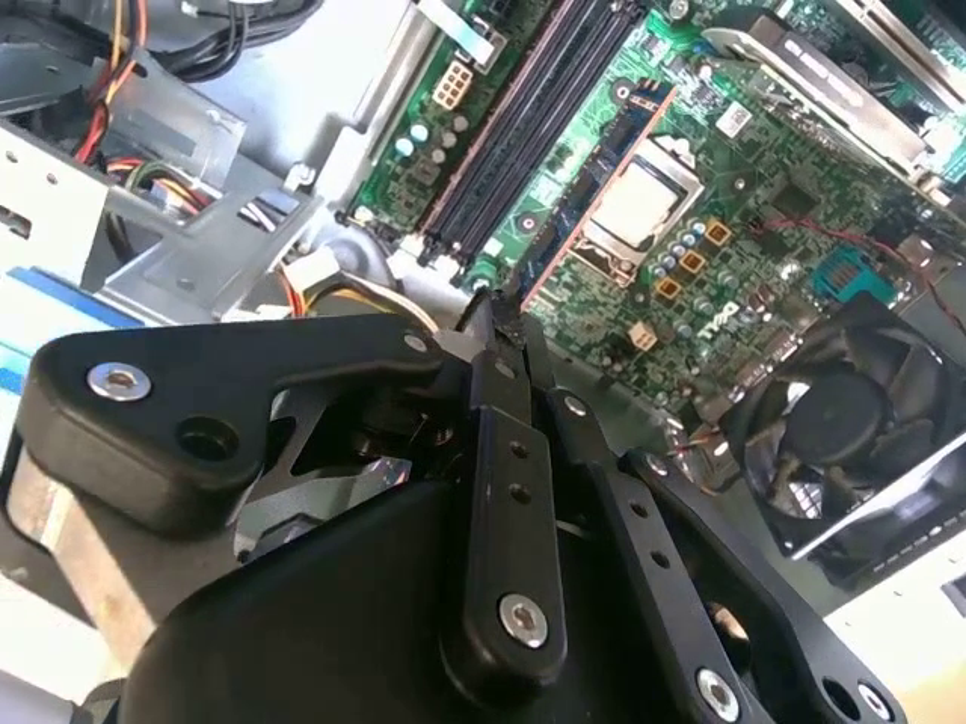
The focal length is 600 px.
### The fan: how wide (millimeters)? No need to be exact. Leave out the unit.
91

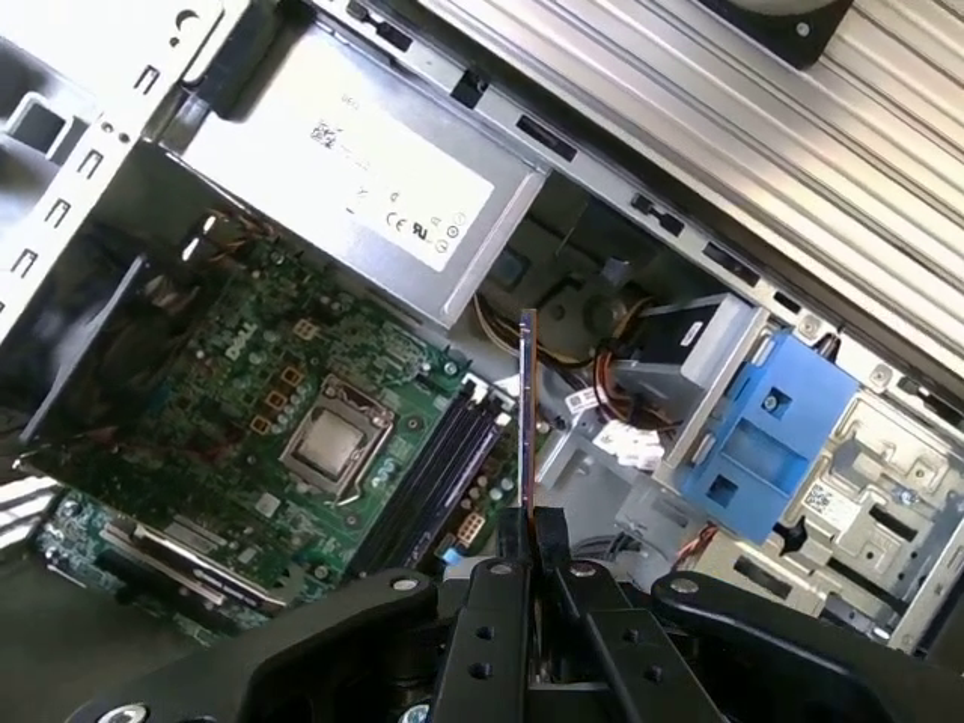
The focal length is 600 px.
### The processor socket: how wide (millimeters)? No need to be exact. Leave out the unit.
50

